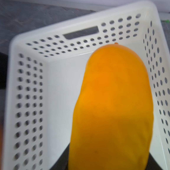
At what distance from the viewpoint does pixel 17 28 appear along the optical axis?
12.94 inches

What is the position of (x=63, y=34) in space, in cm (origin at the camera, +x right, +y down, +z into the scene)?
(-3.7, -8.5, 18.8)

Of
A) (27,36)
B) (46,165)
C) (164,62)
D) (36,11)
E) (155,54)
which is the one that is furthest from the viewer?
(36,11)

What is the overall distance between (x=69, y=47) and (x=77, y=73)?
0.054 m

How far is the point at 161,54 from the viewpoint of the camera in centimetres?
12.2

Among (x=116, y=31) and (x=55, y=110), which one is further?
(x=55, y=110)

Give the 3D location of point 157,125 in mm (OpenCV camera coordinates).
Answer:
(135, 71, 163)

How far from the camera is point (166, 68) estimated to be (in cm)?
11.3

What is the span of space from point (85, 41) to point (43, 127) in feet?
0.628

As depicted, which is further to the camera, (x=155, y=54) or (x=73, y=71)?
(x=73, y=71)

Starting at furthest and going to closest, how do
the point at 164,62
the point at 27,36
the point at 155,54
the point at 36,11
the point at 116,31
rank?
the point at 36,11
the point at 27,36
the point at 116,31
the point at 155,54
the point at 164,62

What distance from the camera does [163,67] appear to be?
0.122m

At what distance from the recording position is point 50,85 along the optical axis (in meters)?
0.254

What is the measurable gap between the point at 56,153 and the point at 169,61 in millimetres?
257

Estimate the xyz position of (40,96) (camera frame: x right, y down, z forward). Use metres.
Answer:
(-0.094, 0.023, 0.241)

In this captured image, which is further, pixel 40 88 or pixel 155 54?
pixel 40 88

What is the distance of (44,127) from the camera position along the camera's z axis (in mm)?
237

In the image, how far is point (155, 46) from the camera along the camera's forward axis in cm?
13.7

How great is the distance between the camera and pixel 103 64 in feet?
0.216

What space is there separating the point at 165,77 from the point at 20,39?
0.249 m

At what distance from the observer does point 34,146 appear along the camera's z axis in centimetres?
21.7

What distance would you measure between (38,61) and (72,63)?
0.075 metres

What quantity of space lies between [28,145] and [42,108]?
0.214 ft
